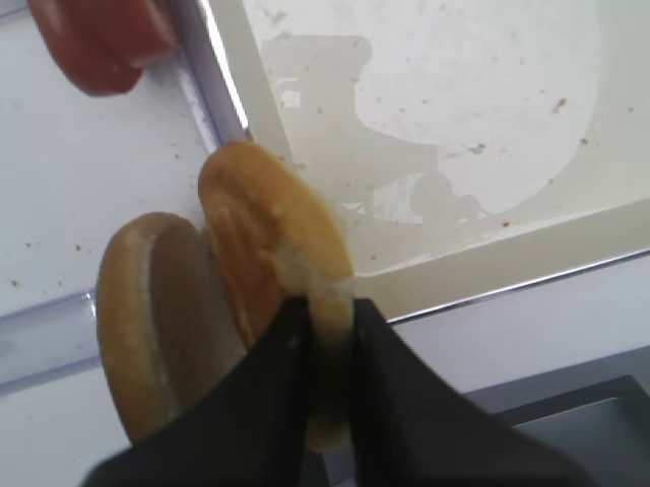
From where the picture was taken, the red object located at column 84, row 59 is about 5.2 in away.
